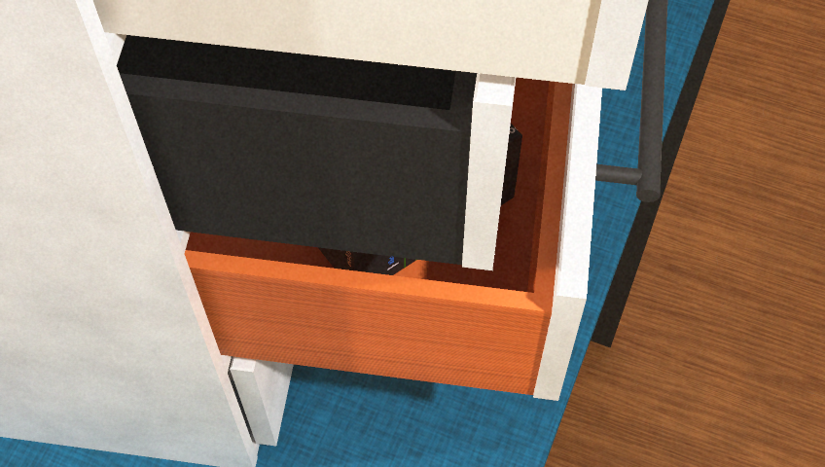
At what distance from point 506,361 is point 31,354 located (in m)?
0.230

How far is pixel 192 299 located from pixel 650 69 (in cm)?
25.5

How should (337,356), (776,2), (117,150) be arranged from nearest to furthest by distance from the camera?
(117,150) → (337,356) → (776,2)

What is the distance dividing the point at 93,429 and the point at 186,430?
0.060 metres

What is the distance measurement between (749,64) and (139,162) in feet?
5.449

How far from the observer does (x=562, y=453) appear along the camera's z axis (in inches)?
61.89

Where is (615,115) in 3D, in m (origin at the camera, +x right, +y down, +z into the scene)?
(0.140, -0.082, 0.799)

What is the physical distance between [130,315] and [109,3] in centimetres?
19.3

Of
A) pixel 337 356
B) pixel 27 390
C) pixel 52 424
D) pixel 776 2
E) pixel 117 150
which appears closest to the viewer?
pixel 117 150

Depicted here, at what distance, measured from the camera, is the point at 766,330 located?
65.47 inches

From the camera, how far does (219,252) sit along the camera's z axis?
594 mm

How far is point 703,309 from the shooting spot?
1680mm

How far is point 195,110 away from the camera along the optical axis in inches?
15.28

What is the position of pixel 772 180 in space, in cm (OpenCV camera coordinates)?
(55.7, -8.2, 179.1)

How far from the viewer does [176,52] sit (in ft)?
1.656

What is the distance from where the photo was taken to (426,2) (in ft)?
1.068

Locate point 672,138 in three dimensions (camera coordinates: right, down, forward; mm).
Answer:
(271, -99, 1206)

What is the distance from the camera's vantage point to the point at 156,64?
50.1 cm

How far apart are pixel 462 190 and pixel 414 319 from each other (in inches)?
4.35

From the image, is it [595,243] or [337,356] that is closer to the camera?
[337,356]

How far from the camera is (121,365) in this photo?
0.557m

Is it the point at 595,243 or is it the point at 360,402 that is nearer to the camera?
the point at 360,402
